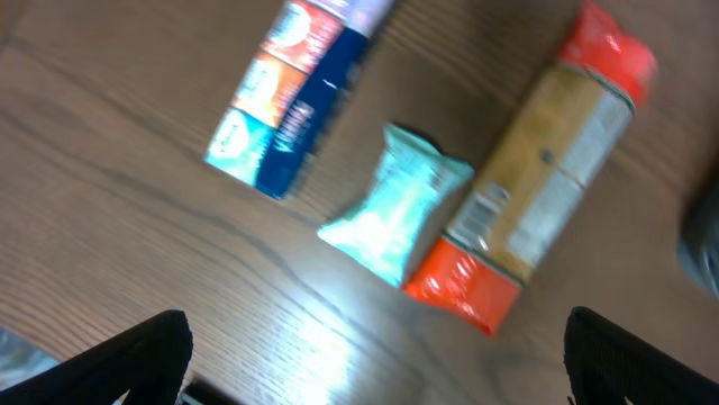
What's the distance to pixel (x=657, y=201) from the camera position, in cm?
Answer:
33.7 cm
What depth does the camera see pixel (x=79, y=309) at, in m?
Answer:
0.373 m
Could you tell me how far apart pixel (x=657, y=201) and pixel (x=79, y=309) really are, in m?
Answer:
0.580 m
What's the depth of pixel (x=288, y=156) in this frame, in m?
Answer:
0.305 m
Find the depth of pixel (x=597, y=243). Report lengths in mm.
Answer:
340 mm
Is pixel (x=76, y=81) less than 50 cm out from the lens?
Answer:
yes
